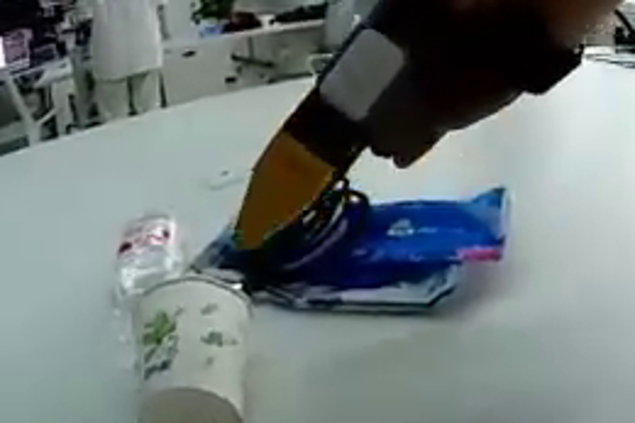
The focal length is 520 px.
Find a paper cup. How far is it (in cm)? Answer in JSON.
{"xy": [189, 367], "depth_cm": 23.9}
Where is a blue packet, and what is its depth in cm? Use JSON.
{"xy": [413, 240], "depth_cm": 38.2}
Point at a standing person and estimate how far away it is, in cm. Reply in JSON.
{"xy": [123, 25], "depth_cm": 239.2}
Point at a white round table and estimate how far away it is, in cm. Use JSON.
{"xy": [499, 416], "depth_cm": 25.7}
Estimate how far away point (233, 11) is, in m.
3.521
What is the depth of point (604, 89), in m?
0.946
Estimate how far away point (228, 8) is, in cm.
349.8
